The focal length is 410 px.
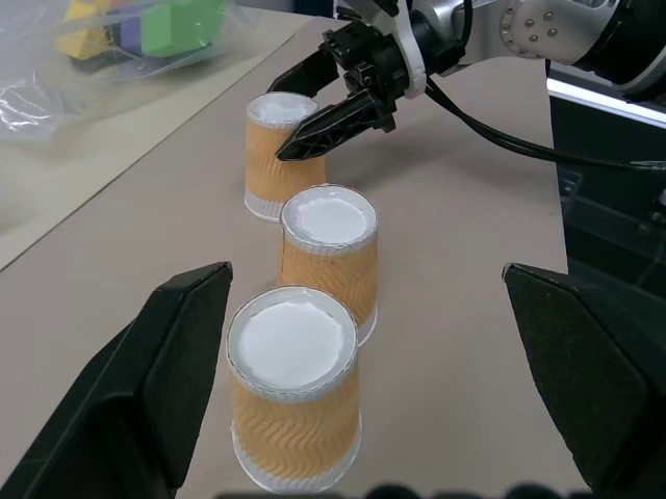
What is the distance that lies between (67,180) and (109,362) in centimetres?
36.1

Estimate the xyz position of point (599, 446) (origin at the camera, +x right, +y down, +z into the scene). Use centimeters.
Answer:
(4.5, 3.3, 6.8)

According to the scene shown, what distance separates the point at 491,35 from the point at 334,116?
129mm

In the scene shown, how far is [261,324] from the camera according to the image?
6.54 inches

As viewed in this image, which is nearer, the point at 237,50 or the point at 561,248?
the point at 561,248

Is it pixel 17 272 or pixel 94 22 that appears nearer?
pixel 17 272

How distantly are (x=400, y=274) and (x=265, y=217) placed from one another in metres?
0.115

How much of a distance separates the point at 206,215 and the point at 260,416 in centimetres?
20.9

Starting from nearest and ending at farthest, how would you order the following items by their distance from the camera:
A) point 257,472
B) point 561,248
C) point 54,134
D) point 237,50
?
point 257,472
point 561,248
point 54,134
point 237,50

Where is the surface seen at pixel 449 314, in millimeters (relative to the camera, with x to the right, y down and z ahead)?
(77, 42, 271)

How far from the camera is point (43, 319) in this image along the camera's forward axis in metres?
0.254

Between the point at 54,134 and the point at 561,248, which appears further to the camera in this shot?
the point at 54,134

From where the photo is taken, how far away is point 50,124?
35.1cm

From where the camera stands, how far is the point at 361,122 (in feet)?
0.957

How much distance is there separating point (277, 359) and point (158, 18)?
458mm

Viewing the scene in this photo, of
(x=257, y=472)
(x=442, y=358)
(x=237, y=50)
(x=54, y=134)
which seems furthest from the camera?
(x=237, y=50)

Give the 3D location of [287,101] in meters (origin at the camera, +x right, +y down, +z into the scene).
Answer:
(-0.034, -0.114, 0.313)

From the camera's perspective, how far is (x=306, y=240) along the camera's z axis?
0.669ft

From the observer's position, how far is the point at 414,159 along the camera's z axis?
39.6 cm

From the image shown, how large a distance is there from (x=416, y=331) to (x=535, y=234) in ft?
0.478

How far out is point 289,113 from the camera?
29.8 centimetres

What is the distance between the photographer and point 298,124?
0.291m

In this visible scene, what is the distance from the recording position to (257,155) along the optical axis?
308 millimetres
